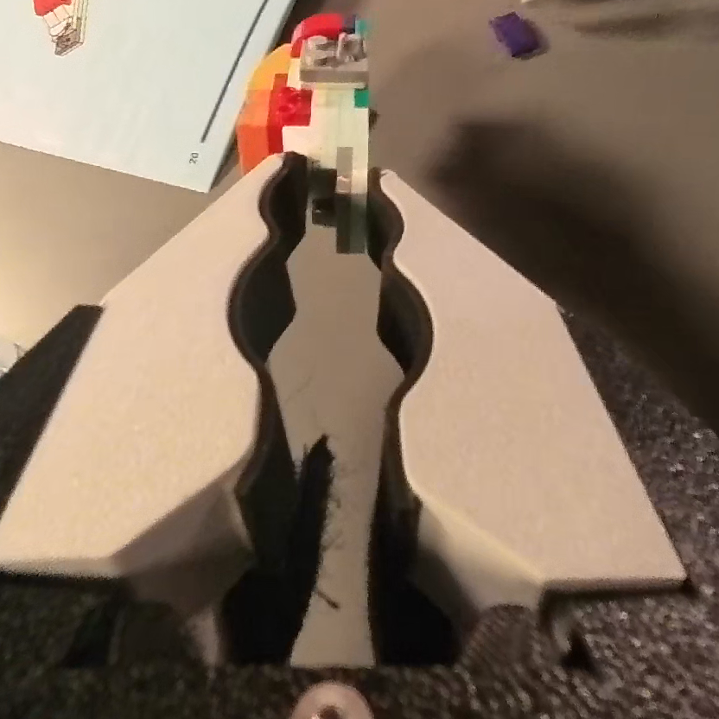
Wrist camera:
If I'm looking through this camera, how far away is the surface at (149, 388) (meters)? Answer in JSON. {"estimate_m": 0.083}
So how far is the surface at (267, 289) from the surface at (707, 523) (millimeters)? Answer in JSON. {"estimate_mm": 61}
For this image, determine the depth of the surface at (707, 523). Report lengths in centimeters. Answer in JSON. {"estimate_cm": 7.4}
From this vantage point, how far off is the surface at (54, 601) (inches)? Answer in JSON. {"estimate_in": 2.5}
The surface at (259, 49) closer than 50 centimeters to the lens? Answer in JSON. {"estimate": true}
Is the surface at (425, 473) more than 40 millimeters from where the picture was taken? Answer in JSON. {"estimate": true}
